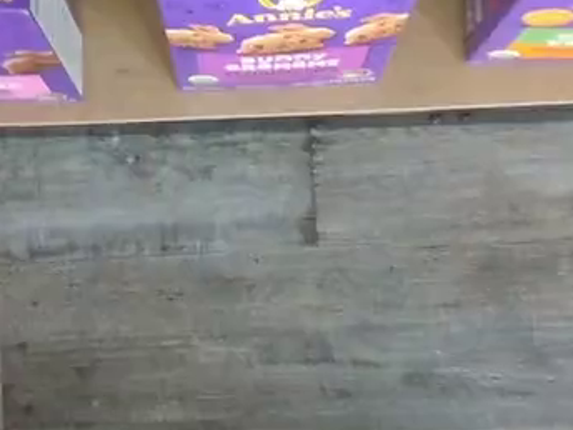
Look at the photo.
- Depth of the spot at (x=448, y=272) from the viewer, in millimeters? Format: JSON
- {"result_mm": 753}
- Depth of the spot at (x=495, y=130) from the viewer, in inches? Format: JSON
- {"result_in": 30.4}
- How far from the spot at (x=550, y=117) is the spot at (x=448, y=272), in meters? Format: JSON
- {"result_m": 0.140}
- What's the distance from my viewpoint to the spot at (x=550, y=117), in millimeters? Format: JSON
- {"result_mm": 777}
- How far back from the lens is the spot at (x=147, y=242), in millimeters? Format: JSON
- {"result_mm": 747}
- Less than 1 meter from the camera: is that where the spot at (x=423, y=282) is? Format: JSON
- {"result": true}
